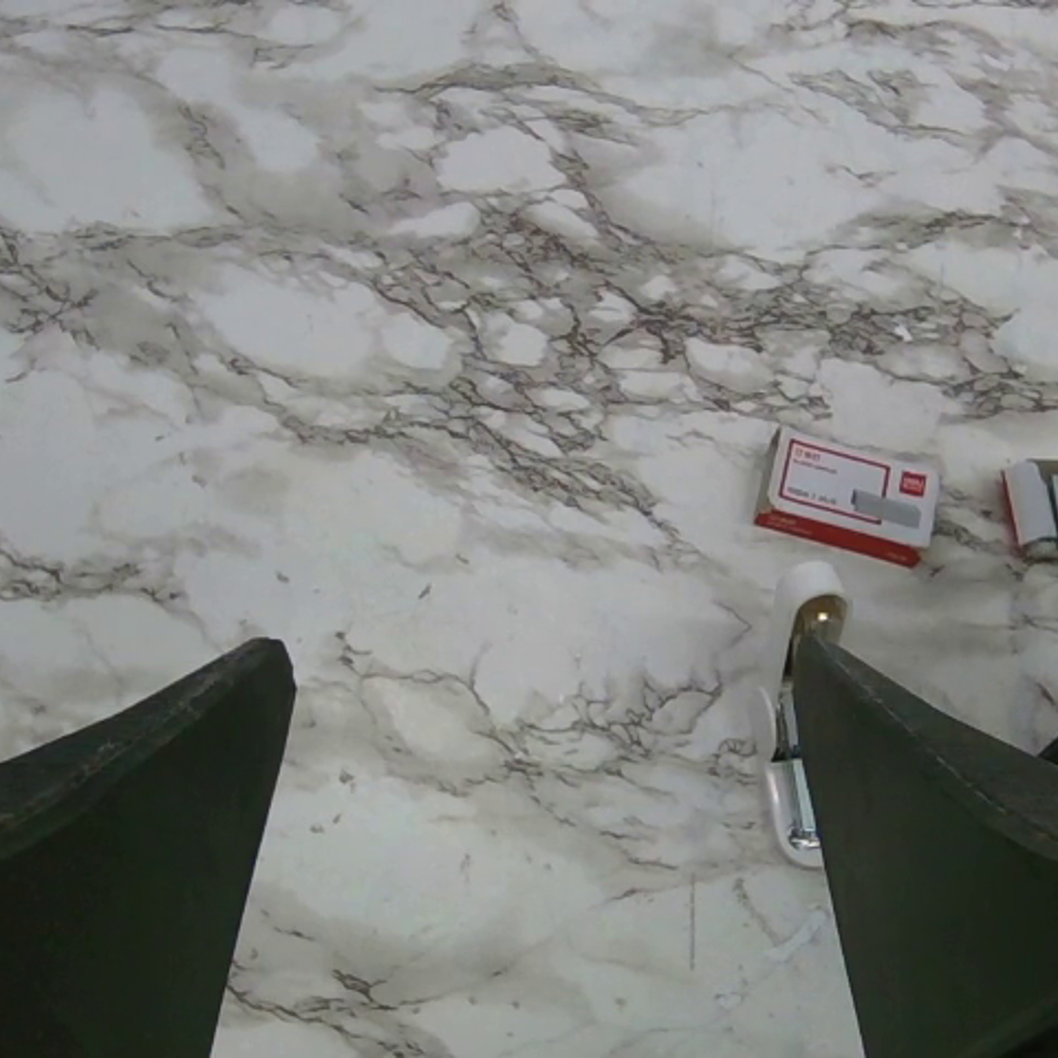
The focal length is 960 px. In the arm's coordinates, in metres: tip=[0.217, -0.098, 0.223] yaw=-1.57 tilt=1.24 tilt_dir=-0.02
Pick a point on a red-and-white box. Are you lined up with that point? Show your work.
Red-and-white box: pixel (847, 497)
Going straight down, the gripper lands at: (519, 806)
Gap right in the image ~ 0.128 m
Gap up in the image ~ 0.118 m
Image right, in the arm's axes = (cos(yaw), sin(yaw)) = (cos(-1.57), sin(-1.57)) = (0.001, -1.000)
Image up, in the arm's axes = (-sin(yaw), cos(yaw)) = (1.000, 0.001)
Move = gap right * image right + gap up * image up = 0.128 * (0.001, -1.000) + 0.118 * (1.000, 0.001) = (0.118, -0.128) m
New position = tip + move = (0.217, -0.098) + (0.118, -0.128) = (0.335, -0.226) m
Distance to move = sqrt(0.118**2 + (-0.128)**2) = 0.174 m
Lined up (within 0.02 m)? 0.174 >= 0.02, so no
